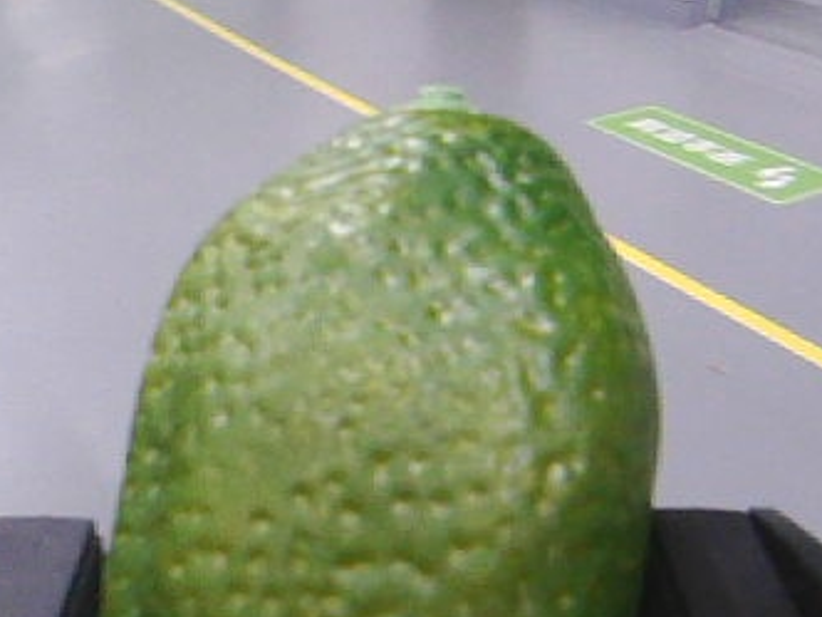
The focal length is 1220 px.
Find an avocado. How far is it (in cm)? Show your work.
Pixel: (382, 464)
Edge pixels: (124, 476), (647, 542)
Span in the image = sqrt((647 - 124)^2 + (542 - 476)^2) = 527 px
Actual span: about 4.6 cm
Distance = focal length * actual span / span in the image = 1220 * 4.6 / 527 = 10.6 cm
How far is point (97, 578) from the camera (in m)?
0.107
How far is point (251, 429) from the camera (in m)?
0.103
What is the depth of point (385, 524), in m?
0.097
